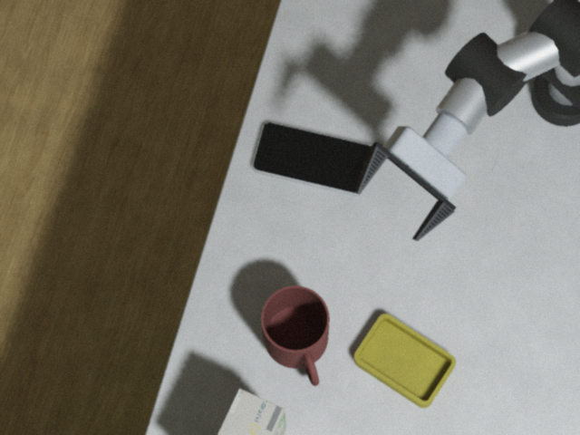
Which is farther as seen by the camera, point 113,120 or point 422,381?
point 113,120

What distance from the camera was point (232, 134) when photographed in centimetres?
253.5

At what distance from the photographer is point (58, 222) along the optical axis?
97.90 inches

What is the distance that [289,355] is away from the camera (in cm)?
170.5

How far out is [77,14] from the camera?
261.3cm

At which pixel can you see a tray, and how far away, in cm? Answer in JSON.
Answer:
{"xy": [404, 361], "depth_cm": 177.9}

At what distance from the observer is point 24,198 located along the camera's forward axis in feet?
8.21

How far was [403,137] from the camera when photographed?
62.20 inches

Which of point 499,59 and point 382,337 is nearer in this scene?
point 499,59

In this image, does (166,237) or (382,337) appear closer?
(382,337)

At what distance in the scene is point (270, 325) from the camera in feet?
5.89

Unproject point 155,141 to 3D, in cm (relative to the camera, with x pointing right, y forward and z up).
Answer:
(-25.0, 253.2, 14.0)

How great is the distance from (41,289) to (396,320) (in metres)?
0.89

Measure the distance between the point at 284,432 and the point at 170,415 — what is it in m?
0.15

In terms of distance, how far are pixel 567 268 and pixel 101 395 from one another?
3.072 feet

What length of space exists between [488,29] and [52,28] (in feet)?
3.30

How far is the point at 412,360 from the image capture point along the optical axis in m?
1.78

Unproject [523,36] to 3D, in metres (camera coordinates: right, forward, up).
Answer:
(0.273, 1.598, 0.212)
